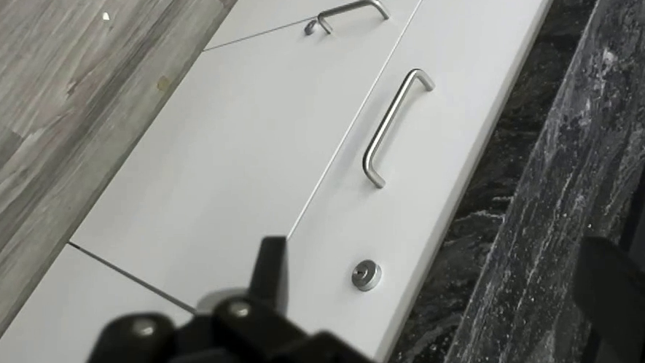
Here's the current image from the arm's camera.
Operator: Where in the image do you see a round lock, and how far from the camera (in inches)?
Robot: column 367, row 275, 14.1 inches
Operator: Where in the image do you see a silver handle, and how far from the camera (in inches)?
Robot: column 388, row 117, 16.2 inches
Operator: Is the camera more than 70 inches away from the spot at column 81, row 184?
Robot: no
